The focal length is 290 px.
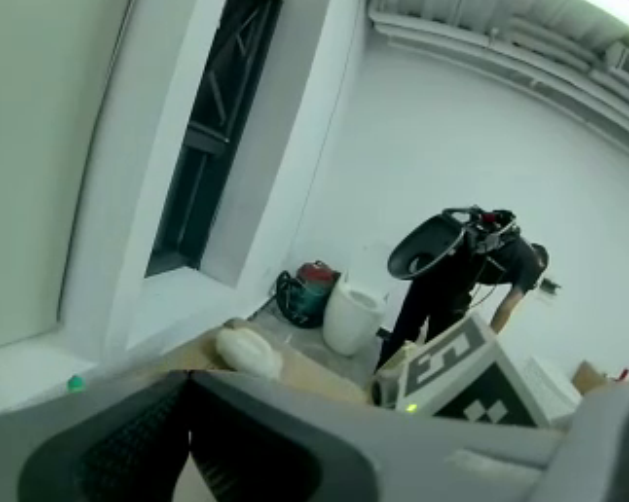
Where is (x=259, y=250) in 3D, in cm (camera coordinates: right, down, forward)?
(-28.1, -0.4, 155.1)

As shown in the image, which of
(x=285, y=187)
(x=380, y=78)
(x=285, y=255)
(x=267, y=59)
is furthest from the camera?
(x=380, y=78)

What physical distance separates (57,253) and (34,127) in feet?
1.02

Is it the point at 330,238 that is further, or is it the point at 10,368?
the point at 330,238

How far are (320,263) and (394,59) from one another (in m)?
1.99

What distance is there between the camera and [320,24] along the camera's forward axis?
47.10 inches

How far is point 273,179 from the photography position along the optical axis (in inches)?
52.48

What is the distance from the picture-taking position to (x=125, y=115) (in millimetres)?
472

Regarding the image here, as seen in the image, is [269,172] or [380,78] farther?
[380,78]

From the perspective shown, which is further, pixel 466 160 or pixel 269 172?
pixel 466 160

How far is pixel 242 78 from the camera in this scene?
122.8 centimetres

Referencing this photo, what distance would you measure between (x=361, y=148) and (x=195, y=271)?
192.6cm

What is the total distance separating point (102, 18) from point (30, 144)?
312 mm

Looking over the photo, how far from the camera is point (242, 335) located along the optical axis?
739mm

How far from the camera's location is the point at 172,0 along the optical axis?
426 mm

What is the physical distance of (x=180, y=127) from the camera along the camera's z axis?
54.0cm

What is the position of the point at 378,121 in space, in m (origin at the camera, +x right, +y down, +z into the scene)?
(0.622, -1.132, 2.633)

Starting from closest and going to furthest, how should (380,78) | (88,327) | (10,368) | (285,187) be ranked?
(10,368) < (88,327) < (285,187) < (380,78)

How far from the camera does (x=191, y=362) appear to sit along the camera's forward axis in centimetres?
63.7

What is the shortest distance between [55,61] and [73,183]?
10.69 inches

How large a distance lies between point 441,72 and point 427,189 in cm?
106.8

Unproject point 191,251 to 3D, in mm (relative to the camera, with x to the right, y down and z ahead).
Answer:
(-620, 10, 1422)

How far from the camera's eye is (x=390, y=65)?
2.54 metres
